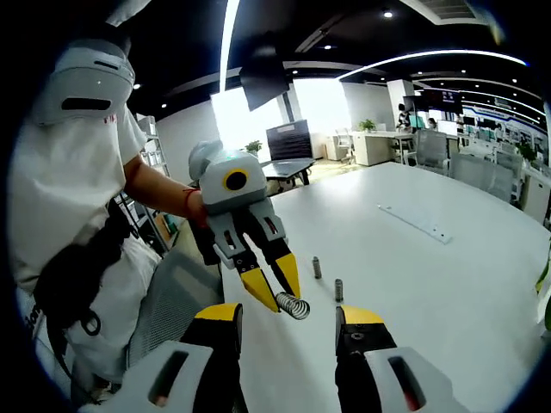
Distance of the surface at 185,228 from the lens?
2.67 m

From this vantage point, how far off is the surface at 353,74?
3.65 m

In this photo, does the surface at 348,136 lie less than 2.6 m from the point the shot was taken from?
no

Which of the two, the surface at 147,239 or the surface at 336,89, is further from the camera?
the surface at 336,89

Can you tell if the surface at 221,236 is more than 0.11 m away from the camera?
yes

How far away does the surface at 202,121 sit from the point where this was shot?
3.38 m

